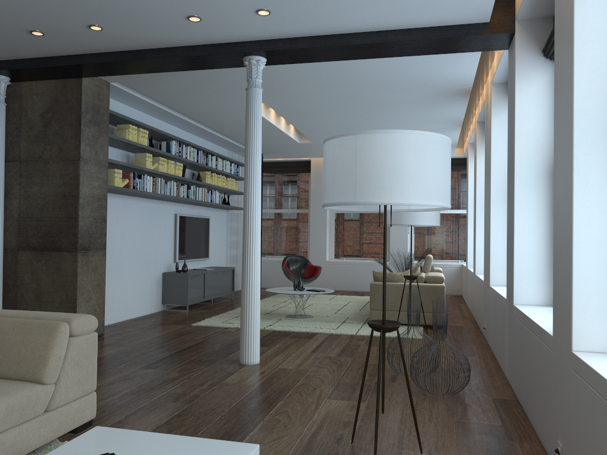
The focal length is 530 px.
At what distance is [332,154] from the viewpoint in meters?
2.74

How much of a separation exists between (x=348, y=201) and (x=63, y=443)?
6.86ft

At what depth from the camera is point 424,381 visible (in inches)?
173

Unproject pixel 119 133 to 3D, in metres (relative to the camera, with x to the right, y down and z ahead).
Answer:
(-2.34, -1.19, 6.68)

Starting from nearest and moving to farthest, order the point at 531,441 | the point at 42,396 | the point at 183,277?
1. the point at 42,396
2. the point at 531,441
3. the point at 183,277

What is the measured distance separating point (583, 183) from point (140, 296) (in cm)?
653

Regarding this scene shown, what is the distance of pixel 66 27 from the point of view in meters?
4.59

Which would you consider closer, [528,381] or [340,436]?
[340,436]

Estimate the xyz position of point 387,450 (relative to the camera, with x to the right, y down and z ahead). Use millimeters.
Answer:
(472, 1256, 2958)

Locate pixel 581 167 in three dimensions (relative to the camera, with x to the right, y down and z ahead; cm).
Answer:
(131, -28, 248)

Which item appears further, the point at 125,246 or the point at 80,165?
the point at 125,246

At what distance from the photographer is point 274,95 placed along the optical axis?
263 inches

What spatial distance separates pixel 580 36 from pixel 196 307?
24.0 ft

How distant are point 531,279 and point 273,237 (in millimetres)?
8780

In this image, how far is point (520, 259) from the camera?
4.25 metres

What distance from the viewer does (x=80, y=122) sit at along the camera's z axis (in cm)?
575

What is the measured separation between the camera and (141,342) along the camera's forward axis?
5824 mm

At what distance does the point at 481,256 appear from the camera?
7.97 meters

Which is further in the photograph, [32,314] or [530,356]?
[530,356]

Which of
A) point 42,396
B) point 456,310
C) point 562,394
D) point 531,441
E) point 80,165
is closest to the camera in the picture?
point 562,394

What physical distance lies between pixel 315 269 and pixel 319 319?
3022 mm

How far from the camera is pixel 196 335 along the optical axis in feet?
20.6

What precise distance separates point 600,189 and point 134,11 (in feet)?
11.9
